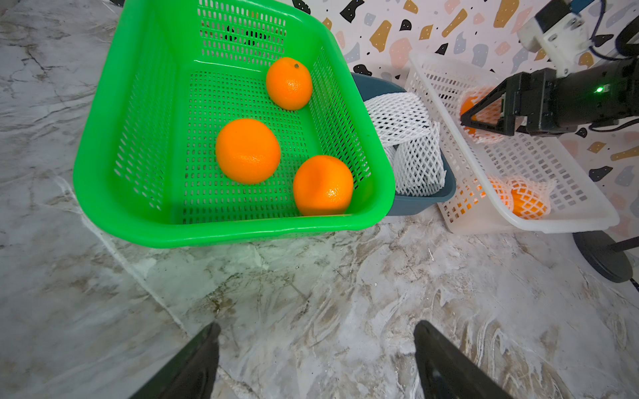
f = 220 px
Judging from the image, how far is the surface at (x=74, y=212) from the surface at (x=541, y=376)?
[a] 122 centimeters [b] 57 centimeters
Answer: b
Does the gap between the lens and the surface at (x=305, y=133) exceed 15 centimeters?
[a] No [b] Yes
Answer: b
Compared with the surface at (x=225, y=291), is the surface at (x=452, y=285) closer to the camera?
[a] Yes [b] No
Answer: b
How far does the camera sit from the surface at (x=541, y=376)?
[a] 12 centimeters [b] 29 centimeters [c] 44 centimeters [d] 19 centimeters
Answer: b
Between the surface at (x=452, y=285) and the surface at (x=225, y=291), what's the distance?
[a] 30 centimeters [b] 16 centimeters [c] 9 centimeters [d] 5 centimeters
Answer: a
